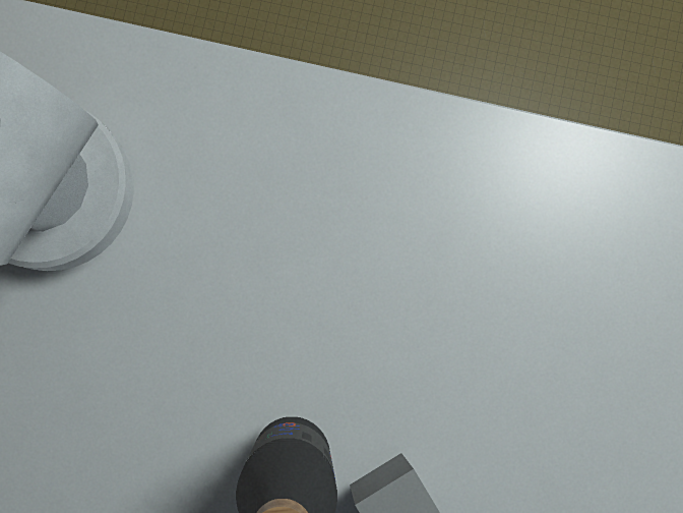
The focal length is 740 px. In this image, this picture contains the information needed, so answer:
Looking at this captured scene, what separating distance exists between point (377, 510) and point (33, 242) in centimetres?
31.7

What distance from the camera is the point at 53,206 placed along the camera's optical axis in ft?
1.659

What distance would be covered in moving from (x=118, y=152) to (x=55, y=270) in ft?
0.350

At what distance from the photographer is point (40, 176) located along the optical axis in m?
0.438

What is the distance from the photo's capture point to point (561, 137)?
1.991 ft

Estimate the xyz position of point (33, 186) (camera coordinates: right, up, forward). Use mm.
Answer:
(-186, 42, 436)

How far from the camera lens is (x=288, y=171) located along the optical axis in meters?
0.594

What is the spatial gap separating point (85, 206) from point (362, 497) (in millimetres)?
293

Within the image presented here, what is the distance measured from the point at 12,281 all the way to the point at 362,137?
30.2 cm

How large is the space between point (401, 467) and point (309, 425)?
0.073m

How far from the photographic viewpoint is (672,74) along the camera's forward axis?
124.8cm

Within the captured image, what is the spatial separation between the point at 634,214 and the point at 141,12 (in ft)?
3.004

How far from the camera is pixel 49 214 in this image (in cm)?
51.0

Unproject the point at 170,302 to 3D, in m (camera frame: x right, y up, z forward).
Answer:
(-0.136, -0.037, 0.579)

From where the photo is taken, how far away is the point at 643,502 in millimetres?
581

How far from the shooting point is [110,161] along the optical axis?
0.553 meters

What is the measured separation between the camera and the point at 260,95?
1.966ft

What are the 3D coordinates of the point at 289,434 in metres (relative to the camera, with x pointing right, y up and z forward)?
(-0.034, -0.115, 0.477)
